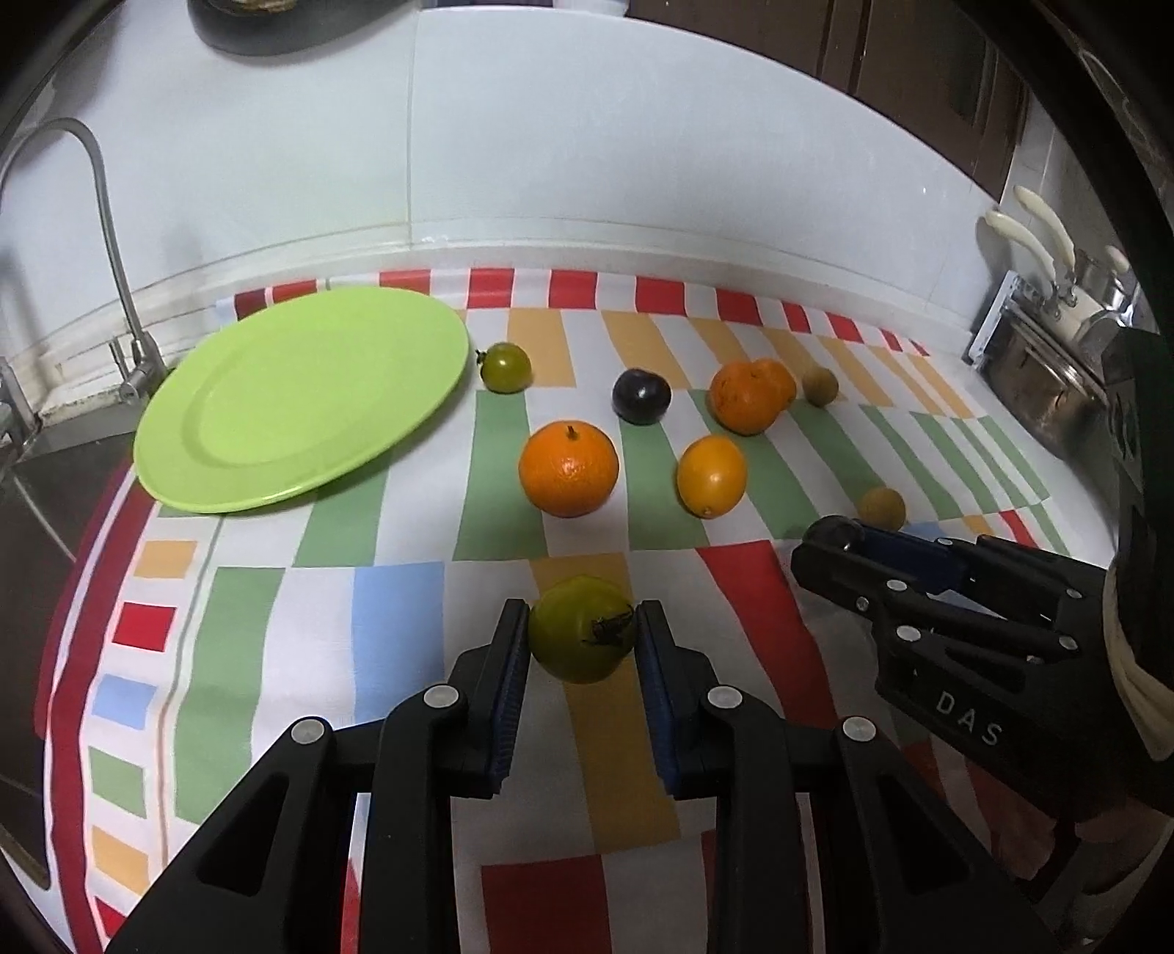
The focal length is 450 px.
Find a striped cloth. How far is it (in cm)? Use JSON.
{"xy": [308, 609], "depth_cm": 14.5}
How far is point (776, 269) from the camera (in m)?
0.361
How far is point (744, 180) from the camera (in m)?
0.301
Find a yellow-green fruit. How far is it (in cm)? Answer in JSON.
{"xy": [582, 637], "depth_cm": 10.8}
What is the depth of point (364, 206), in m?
0.269
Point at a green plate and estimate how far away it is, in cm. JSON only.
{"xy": [293, 410], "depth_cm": 21.3}
